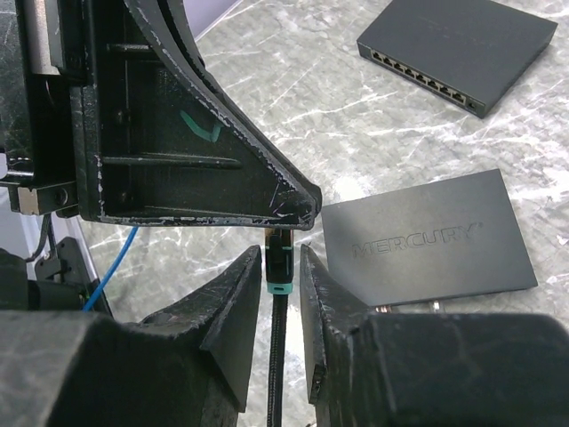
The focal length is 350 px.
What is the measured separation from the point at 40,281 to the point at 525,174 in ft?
1.677

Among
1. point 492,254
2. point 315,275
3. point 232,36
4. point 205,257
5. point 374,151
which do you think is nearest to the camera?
point 315,275

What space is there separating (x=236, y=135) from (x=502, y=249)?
0.243 metres

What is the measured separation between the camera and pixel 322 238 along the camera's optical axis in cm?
35.6

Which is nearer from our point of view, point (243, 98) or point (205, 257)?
point (205, 257)

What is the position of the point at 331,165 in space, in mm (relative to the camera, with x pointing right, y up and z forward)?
(43, 49, 379)

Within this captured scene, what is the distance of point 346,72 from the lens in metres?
0.410

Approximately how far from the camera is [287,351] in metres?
0.333

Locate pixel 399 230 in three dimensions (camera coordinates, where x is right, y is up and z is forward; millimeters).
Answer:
(95, -17, 306)

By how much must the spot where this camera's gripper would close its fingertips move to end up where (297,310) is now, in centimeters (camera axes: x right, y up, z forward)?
(1.1, -7.7, 19.2)

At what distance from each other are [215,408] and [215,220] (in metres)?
0.073

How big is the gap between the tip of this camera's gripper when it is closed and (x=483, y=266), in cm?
20.4

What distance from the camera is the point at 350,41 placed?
0.422 meters

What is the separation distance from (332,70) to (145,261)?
323 millimetres

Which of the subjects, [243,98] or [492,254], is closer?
[492,254]

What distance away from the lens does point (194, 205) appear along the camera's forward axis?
0.463 feet

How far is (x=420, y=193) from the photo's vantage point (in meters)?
0.310

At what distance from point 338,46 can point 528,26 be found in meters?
0.196

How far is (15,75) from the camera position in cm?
10.9

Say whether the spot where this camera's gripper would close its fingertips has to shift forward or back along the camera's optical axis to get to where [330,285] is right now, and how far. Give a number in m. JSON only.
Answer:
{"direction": "back", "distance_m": 0.049}

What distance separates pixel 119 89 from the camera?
0.127 meters

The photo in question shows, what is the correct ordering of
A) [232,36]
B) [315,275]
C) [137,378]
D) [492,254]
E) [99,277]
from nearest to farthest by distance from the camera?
[137,378] → [315,275] → [492,254] → [99,277] → [232,36]

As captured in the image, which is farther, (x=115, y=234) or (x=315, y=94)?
(x=115, y=234)

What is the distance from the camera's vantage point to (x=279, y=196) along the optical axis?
0.137m

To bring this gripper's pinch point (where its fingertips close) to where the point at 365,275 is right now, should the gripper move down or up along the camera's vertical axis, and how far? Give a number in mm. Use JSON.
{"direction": "down", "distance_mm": 37}

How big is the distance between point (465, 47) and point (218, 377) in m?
0.378

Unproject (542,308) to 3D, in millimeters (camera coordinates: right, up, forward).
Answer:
(200, -77, 275)
